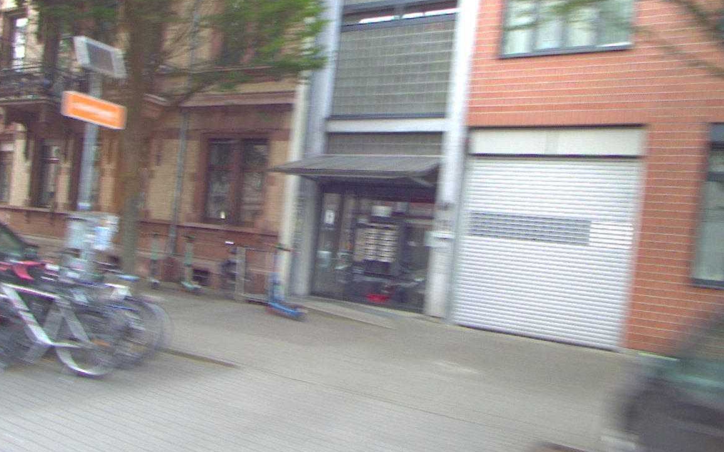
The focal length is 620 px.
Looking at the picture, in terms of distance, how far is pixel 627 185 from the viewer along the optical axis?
10.9 m

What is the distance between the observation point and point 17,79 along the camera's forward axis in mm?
18746

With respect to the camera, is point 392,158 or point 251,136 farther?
point 251,136

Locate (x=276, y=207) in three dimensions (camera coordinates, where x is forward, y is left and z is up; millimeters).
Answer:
(14320, 1984, 404)

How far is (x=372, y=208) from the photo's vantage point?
1352 cm

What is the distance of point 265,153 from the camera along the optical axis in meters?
17.2

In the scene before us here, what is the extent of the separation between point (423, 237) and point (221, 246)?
16.1 ft

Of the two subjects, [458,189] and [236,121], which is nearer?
[458,189]

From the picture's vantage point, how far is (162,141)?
53.1 feet

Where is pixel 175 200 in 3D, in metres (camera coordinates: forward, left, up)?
(15.81, 4.79, 0.64)

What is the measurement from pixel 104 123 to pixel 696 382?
7317mm

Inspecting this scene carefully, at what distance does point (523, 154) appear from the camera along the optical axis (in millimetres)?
11766

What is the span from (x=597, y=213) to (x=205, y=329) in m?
6.97

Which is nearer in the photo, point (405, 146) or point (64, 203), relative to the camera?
point (405, 146)

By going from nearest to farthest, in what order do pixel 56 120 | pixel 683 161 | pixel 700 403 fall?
pixel 700 403 < pixel 683 161 < pixel 56 120

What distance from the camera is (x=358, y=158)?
13440mm

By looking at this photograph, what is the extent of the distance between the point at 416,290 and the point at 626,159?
564cm

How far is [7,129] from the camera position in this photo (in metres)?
18.6

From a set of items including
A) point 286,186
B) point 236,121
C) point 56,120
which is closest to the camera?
point 286,186

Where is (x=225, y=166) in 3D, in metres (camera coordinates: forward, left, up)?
(18.38, 4.06, 1.70)

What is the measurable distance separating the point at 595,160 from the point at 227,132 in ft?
28.0

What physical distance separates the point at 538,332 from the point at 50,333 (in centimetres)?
838

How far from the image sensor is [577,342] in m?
11.0
